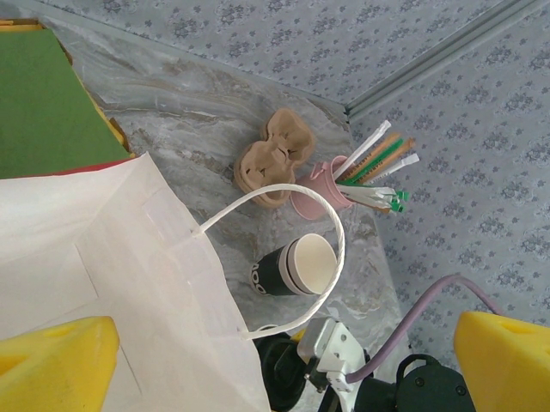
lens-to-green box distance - 38.1 centimeters
